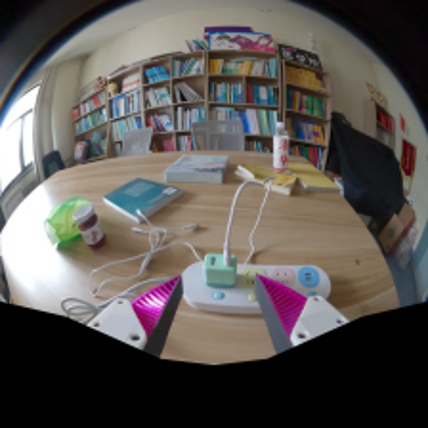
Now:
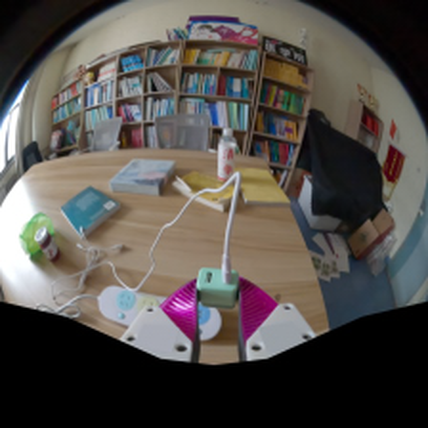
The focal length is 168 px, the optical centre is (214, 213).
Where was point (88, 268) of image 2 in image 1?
[153, 250]
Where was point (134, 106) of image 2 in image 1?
[164, 116]
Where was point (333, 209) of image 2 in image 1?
[364, 207]
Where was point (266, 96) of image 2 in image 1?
[291, 102]
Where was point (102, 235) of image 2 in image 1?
[165, 218]
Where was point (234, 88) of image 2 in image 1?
[260, 96]
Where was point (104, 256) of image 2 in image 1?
[173, 238]
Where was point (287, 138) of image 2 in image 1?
[315, 142]
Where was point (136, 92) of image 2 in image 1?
[165, 102]
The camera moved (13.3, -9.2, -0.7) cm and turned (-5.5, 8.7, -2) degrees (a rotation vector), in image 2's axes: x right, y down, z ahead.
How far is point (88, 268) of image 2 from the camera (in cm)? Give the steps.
Match in image 1: (153, 250)
Lens distortion: too large to triangulate
Depth by eye ≈ 29.3 cm
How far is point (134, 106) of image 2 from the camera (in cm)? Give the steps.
Match in image 1: (164, 116)
Lens distortion: too large to triangulate
Depth by eye ≈ 145.9 cm
